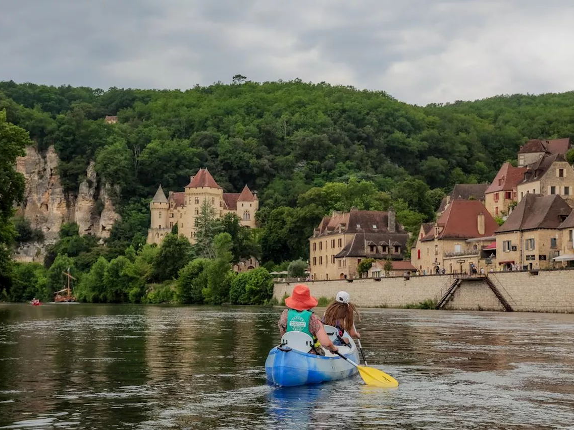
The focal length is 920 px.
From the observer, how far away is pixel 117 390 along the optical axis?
18917 millimetres

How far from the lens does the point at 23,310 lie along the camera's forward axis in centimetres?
7991

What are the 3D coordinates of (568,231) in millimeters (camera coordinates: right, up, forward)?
(19494, -1153, 63683)

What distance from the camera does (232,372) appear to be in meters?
22.5

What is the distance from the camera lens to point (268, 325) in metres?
47.1

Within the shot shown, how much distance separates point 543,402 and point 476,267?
58688 mm

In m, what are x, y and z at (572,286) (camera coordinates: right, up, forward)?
(16.48, -4.14, 53.18)

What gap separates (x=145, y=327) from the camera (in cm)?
4502

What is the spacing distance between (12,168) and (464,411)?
5540 cm

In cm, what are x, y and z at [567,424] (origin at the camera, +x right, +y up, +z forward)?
(455, -341, 1492)

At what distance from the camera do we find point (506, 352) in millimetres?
27743

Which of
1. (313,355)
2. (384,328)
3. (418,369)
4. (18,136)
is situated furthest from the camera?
(18,136)

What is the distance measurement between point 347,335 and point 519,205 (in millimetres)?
53071

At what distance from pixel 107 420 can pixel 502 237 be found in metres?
58.3

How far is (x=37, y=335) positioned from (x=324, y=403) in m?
22.3

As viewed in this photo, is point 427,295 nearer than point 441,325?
No

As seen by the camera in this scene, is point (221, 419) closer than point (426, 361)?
Yes

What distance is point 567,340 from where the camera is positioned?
32.0 metres

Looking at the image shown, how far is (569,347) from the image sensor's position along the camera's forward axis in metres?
29.0

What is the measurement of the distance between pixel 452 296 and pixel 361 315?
35.6 ft

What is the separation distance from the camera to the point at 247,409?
1658cm

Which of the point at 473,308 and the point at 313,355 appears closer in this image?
the point at 313,355

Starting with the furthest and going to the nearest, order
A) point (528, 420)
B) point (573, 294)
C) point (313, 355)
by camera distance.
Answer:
point (573, 294), point (313, 355), point (528, 420)
